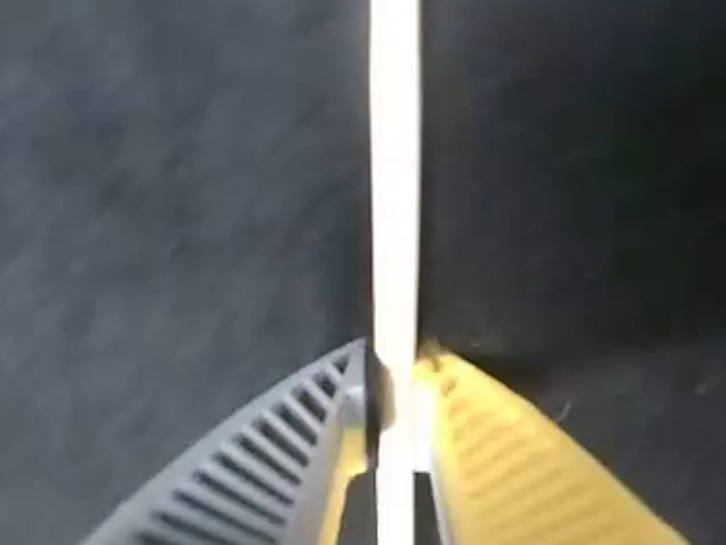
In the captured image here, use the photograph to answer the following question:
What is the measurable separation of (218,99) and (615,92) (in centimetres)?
4.8

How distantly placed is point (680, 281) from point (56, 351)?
0.088 m

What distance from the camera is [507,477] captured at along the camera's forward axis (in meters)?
0.098

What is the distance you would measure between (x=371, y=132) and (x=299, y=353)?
36mm

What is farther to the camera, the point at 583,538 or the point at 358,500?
the point at 358,500

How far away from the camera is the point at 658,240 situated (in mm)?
106

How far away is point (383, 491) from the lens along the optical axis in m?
0.128

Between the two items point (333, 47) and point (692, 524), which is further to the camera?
point (692, 524)

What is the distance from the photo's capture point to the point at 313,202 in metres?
0.106

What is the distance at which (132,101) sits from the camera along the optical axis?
10.0 cm

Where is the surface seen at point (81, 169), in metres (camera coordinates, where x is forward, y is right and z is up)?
(0.105, -0.035, 0.013)

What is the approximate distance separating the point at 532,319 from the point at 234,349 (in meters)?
0.043

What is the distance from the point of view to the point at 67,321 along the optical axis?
118 millimetres

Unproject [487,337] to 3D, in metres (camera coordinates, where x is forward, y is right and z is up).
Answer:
(0.115, 0.018, -0.009)

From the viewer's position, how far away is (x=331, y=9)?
9.3 centimetres

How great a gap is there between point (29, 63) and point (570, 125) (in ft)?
0.213

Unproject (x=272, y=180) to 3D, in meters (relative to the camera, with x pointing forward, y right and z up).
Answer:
(0.105, -0.012, 0.012)

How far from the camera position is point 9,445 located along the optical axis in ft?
0.430

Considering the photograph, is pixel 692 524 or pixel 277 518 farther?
pixel 692 524

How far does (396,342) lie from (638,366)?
0.117 ft

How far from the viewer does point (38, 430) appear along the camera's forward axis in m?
0.129
